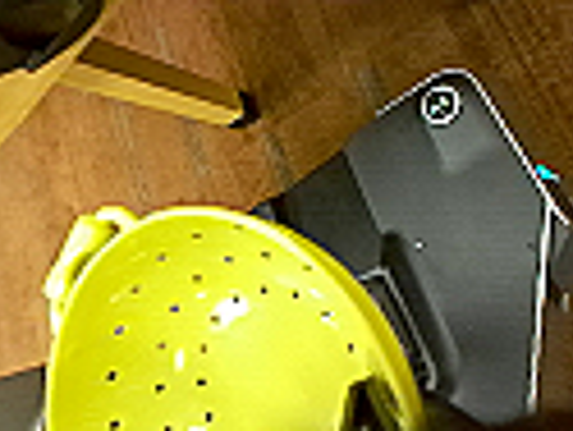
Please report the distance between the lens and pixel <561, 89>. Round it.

Somewhere near 70 cm.

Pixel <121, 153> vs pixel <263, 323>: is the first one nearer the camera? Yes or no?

no

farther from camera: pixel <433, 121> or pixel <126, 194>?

That's pixel <126, 194>.

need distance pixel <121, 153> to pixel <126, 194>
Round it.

roughly 16 cm

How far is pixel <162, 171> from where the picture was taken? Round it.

Roughly 144 cm.

